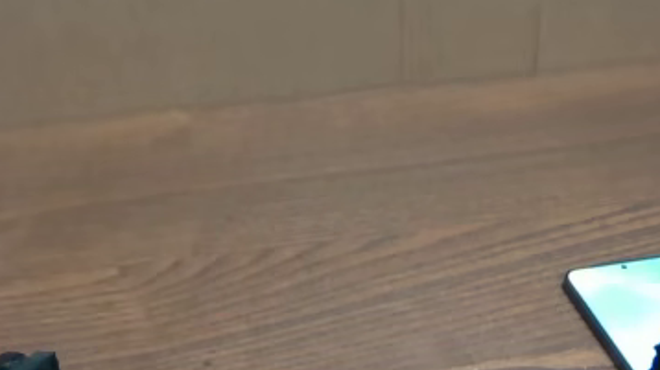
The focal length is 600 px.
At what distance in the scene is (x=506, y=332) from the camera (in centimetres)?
32.9

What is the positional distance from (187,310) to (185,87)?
31.3 cm

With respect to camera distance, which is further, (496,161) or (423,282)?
(496,161)

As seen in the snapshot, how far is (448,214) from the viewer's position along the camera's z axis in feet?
1.407

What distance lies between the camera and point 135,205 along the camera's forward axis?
0.467 m

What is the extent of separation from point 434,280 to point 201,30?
359 millimetres

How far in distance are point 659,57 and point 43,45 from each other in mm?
644

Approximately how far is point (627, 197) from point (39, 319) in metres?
0.404

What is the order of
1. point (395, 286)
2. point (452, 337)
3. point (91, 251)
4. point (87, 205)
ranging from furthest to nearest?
point (87, 205) > point (91, 251) > point (395, 286) > point (452, 337)

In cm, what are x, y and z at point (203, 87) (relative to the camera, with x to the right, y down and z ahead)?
(-13.0, -10.0, 61.5)

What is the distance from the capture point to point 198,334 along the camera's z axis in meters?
0.344

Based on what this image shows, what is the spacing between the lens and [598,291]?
33.9 cm

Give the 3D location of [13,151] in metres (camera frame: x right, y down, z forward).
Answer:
(-0.298, -0.031, 0.563)

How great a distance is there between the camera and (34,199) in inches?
19.15

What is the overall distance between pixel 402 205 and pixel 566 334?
154 mm

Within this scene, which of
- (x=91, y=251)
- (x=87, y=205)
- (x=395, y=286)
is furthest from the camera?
(x=87, y=205)

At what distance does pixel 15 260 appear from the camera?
41.6 cm

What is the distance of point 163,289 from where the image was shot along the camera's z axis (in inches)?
14.87

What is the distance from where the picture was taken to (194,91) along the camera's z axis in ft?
2.019

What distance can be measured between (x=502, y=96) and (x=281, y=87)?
0.225 meters

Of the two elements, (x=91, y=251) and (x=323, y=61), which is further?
(x=323, y=61)

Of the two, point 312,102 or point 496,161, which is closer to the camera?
point 496,161

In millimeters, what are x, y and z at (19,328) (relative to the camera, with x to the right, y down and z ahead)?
(-185, 85, 357)
